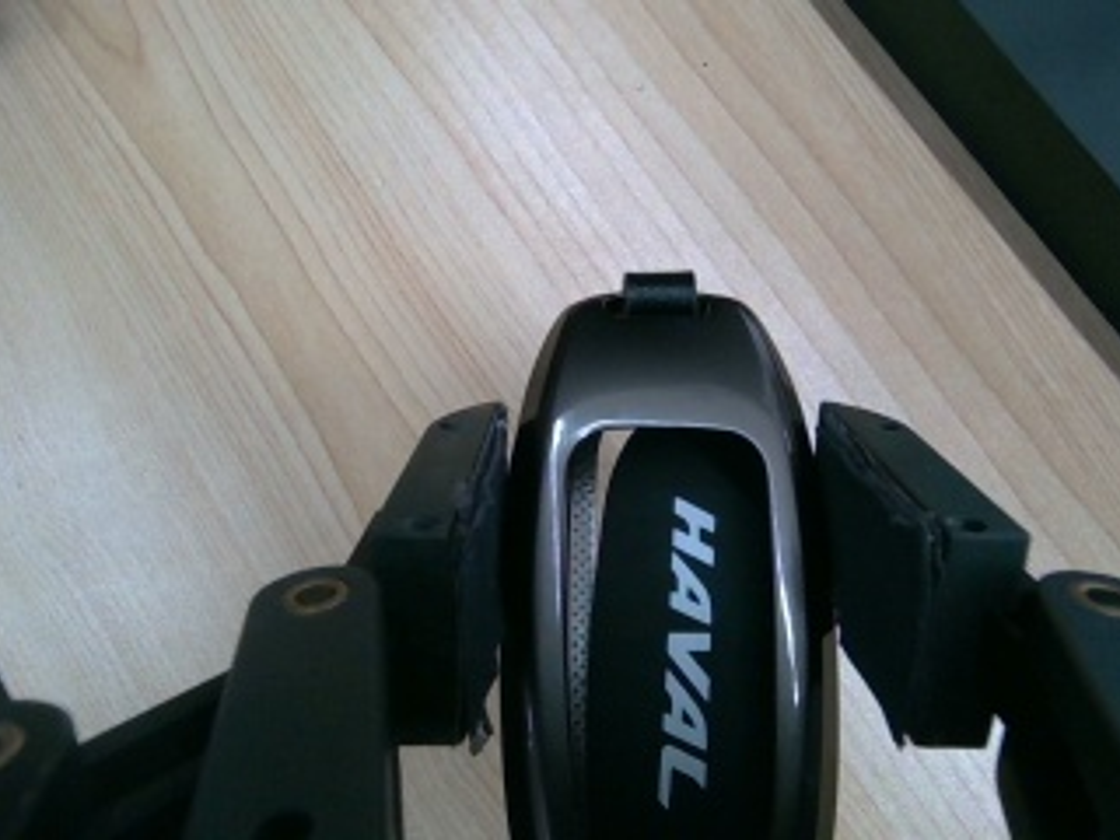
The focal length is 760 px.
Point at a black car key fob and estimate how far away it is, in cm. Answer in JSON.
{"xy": [663, 579], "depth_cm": 8.1}
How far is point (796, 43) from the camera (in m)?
0.200
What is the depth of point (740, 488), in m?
0.084
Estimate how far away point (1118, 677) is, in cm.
5.4
